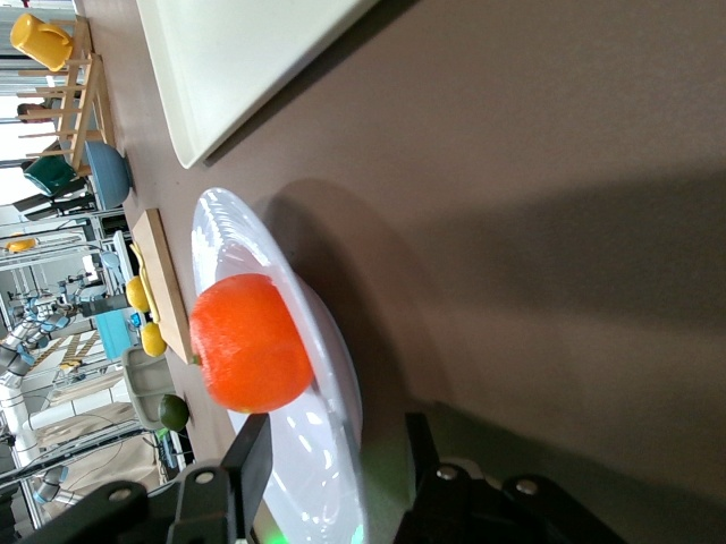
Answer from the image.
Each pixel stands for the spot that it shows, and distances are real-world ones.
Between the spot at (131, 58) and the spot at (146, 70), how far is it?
In the real scene, the spot at (146, 70) and the spot at (131, 58) are separated by 3 inches, point to point.
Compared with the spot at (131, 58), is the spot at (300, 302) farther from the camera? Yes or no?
no
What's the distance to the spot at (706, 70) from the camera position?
From the viewpoint of this photo, the spot at (706, 70) is 3 inches away.
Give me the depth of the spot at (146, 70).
The camera sees the spot at (146, 70) at a depth of 19 inches.
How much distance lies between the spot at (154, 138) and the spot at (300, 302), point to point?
The straight-line distance between the spot at (154, 138) and the spot at (300, 302) is 19 inches.
